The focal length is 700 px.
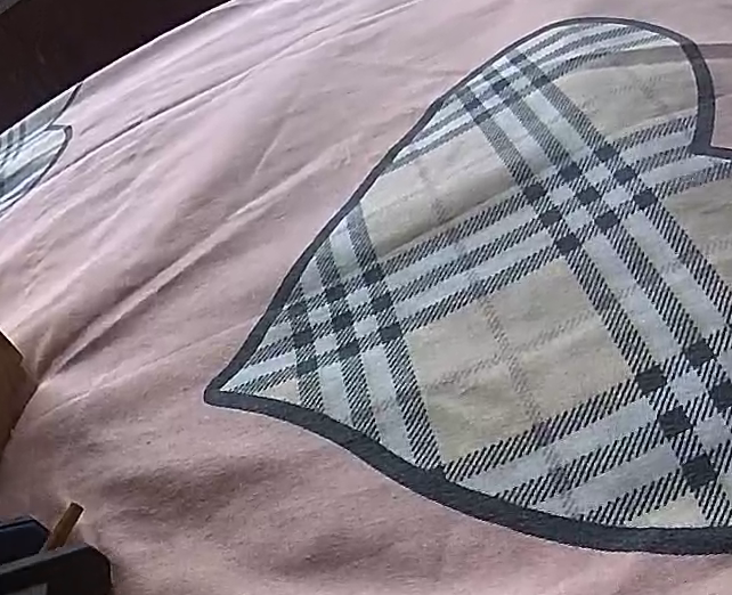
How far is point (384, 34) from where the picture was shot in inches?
12.82

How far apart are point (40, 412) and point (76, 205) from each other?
142 millimetres

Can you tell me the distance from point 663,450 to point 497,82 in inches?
6.33

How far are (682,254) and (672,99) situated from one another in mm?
69

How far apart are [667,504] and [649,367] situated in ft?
0.109

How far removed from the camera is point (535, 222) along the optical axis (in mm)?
192

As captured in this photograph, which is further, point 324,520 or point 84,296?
point 84,296

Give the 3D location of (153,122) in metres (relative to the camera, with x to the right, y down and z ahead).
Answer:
(-0.111, -0.099, 0.366)

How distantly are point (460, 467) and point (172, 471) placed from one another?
0.081 meters

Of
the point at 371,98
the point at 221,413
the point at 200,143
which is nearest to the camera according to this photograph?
the point at 221,413

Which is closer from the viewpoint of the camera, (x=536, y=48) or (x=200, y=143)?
(x=536, y=48)

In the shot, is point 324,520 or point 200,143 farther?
point 200,143

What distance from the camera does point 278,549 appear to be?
153 millimetres

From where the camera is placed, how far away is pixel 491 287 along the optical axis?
0.602 feet

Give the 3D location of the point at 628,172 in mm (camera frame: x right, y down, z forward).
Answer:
(75, -38, 190)

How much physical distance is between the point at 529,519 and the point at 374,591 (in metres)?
0.035

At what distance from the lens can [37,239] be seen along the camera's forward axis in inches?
12.83

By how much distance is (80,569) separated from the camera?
156mm

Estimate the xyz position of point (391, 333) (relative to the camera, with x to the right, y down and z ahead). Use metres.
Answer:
(0.007, 0.009, 0.188)

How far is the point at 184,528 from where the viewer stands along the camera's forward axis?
6.64 inches

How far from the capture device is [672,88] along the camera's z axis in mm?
207

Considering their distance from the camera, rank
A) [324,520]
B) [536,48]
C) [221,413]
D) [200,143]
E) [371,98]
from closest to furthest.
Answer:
1. [324,520]
2. [221,413]
3. [536,48]
4. [371,98]
5. [200,143]

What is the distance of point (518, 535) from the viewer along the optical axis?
0.437 ft
